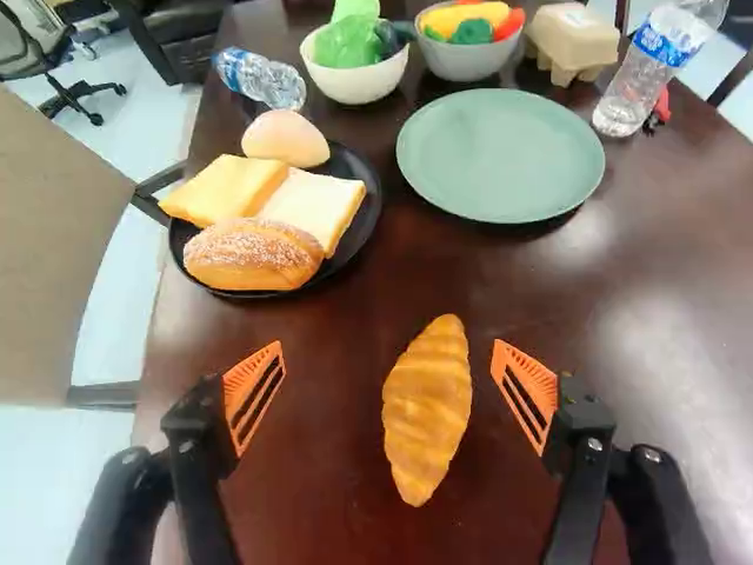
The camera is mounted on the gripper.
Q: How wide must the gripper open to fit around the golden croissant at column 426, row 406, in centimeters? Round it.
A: 7 cm
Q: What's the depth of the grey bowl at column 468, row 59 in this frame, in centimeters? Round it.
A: 41 cm
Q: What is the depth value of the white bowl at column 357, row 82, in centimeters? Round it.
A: 40 cm
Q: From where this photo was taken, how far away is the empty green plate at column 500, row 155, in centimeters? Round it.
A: 37 cm
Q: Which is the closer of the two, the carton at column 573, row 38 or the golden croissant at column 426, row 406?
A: the golden croissant
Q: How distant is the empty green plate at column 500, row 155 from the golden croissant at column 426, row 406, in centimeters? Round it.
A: 33 cm
